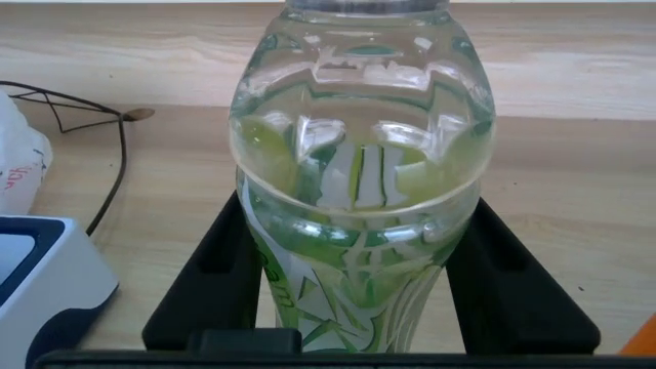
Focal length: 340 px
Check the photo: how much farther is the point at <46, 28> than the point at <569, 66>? I'd say 60 mm.
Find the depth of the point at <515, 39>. Somewhere near 386 mm.
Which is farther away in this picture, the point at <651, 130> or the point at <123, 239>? I think the point at <651, 130>.
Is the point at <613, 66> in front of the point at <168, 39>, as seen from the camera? Yes
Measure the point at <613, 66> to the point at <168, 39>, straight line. 560 mm
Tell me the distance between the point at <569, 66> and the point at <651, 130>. That's roughly 150 mm.
